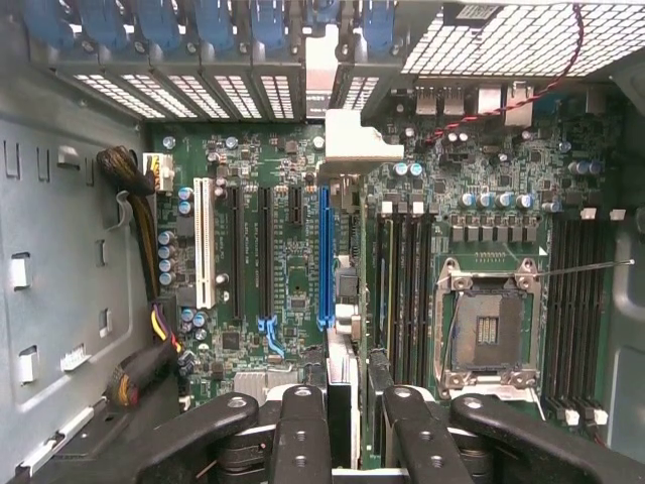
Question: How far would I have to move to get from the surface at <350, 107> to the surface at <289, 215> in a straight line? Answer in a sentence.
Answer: I get 8.0 cm.

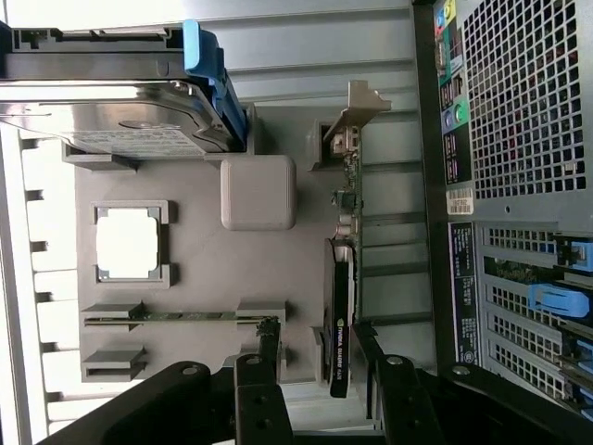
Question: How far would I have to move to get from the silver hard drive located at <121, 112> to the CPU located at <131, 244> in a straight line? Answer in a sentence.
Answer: I get 13.6 cm.

